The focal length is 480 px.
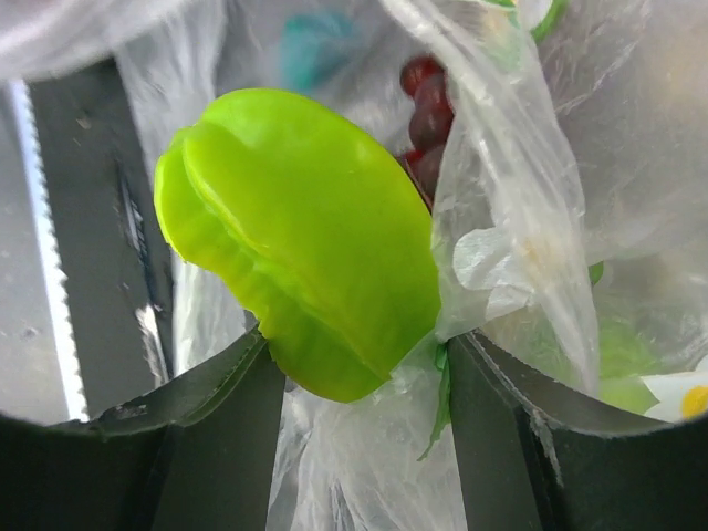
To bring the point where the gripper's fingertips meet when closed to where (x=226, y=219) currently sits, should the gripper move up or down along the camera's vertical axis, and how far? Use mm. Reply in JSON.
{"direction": "up", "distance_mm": 28}

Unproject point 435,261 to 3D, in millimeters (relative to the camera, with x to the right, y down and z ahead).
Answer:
(21, -1, 122)

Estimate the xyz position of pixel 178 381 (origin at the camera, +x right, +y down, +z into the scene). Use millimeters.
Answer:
(-33, 22, 92)

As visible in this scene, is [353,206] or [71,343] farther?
[71,343]

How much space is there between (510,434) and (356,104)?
0.20m

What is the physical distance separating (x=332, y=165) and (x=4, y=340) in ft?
0.90

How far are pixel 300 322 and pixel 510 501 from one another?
2.38 inches

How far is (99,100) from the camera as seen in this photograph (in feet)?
0.97

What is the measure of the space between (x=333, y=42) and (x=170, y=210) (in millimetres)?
182

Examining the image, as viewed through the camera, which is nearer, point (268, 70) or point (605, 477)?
point (605, 477)

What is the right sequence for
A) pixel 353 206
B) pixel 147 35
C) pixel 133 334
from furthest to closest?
1. pixel 147 35
2. pixel 133 334
3. pixel 353 206

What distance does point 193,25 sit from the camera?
28.4 centimetres

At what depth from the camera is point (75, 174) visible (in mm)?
294

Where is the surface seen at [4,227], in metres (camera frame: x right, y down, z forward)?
(-0.217, -0.024, 0.302)

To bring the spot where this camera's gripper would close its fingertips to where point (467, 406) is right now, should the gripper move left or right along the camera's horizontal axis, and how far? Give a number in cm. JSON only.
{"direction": "right", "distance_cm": 2.1}

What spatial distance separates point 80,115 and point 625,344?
32.2 centimetres

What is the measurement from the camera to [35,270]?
0.955ft

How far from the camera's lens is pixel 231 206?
106 mm

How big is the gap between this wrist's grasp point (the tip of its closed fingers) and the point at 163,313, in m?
0.16

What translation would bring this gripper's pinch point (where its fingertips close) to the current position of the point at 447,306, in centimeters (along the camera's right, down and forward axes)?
(2.0, -0.7, -2.8)

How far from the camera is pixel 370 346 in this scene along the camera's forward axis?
0.382 ft

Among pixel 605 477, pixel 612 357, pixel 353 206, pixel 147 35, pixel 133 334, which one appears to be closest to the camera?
pixel 605 477

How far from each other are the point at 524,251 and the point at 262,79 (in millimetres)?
207

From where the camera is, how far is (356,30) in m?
0.25

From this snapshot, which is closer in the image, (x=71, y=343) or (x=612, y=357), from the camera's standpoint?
(x=612, y=357)

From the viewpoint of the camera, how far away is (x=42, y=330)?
0.28 metres

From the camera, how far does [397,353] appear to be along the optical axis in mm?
121
